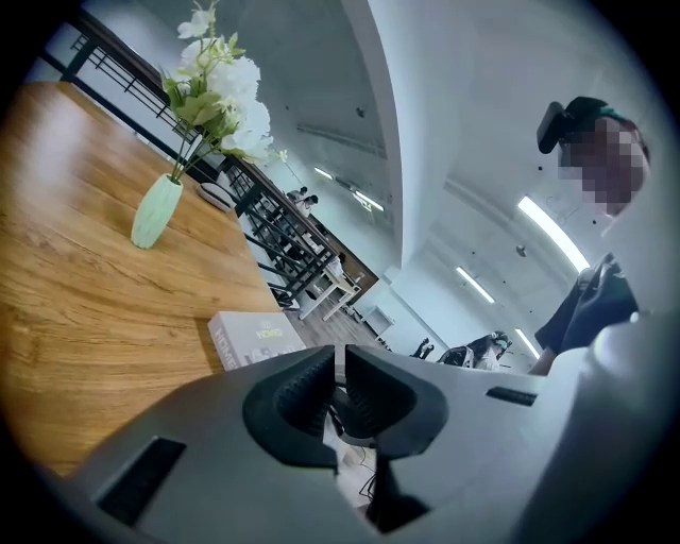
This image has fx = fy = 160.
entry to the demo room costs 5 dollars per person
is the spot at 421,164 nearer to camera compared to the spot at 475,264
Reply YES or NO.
YES

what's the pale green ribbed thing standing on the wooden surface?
a vase

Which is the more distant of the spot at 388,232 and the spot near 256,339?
spot at 388,232

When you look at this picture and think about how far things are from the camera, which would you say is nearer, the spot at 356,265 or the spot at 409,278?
spot at 409,278

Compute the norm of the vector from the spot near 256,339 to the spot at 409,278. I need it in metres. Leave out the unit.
5.37

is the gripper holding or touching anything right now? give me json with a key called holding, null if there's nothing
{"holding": null}

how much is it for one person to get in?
it costs 5 dollars per person.

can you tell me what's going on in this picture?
a wide fisheye view from a gripper next to a wooden table with white flowers in a vase and a small box, with a person wearing a headset on the right and more people in the big room behind.

